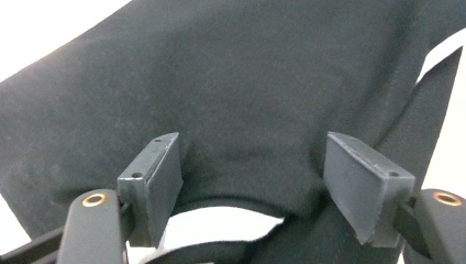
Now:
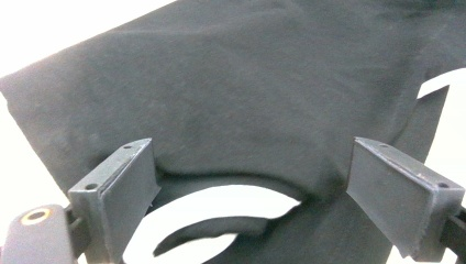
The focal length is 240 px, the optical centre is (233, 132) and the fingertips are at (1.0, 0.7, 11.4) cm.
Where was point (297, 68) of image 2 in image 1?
[279, 55]
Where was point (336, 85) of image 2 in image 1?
[325, 68]
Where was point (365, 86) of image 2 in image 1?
[357, 65]
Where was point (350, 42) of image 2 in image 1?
[339, 14]
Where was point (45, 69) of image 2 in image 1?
[5, 93]
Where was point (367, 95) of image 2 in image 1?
[359, 76]
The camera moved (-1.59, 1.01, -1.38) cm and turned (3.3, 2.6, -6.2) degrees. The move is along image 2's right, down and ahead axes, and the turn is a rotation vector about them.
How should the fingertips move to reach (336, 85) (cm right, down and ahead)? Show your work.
In image 1: (325, 68)
Lens distortion: small, but the shift is too small to rely on once the turn is undone
Depth ≈ 18.2 cm
Right of the camera = (x - centre x) * depth / focal length = (336 - 233) * 18.2 / 240 = 7.8 cm
Down from the camera = (y - centre y) * depth / focal length = (85 - 132) * 18.2 / 240 = -3.6 cm
From the fingertips = (right, down, depth) - fingertips = (7.8, -3.6, 18.2) - (1.0, 0.7, 11.4) = (6.8, -4.3, 6.8) cm
Between the fingers? no
